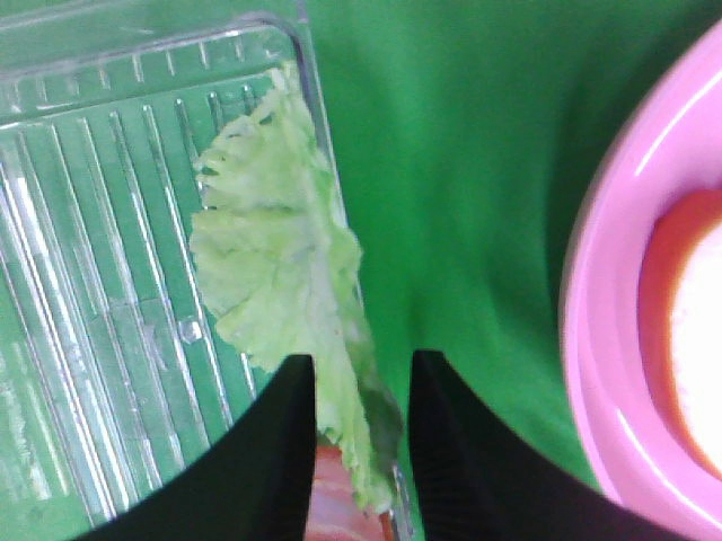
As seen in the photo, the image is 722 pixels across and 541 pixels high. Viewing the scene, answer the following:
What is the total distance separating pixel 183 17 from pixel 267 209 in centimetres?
6.4

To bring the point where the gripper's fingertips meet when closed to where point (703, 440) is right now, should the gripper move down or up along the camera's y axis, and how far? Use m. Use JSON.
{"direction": "down", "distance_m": 0.025}

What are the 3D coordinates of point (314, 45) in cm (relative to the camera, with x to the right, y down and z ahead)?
(-1.3, -6.1, 16.9)

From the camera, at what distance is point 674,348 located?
15.9 centimetres

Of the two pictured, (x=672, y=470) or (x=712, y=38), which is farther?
(x=672, y=470)

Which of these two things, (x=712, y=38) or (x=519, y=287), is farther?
(x=519, y=287)

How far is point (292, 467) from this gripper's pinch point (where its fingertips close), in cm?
3.4

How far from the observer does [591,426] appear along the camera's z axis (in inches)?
6.20

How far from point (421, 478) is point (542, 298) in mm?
94

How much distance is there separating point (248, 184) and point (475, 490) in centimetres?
12.0

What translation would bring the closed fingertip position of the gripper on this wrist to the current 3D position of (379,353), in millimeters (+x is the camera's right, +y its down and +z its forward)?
(7, 5, 70)

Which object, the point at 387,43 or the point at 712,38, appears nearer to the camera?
the point at 712,38

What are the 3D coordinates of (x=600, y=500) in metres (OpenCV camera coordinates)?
(0.029, 0.031, 0.067)

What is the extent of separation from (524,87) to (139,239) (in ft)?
0.435

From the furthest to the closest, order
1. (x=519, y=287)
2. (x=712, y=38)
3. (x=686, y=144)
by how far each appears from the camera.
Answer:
(x=519, y=287) → (x=686, y=144) → (x=712, y=38)

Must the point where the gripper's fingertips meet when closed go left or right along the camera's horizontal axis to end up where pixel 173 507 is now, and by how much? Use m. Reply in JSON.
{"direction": "left", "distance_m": 0.022}

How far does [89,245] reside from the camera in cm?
18.9

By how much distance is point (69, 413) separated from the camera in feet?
0.671

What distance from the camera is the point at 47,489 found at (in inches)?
8.37

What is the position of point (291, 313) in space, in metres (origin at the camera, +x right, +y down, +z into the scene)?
(-0.021, 0.022, 0.177)

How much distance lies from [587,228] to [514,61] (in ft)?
0.184

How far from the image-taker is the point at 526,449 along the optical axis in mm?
81

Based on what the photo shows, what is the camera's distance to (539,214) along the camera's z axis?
6.92 inches

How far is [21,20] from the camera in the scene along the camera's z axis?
17.4 centimetres

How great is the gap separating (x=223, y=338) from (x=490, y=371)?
91mm

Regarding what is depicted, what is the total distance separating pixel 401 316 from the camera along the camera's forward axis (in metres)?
0.187

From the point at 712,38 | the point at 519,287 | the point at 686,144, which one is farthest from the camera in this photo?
the point at 519,287
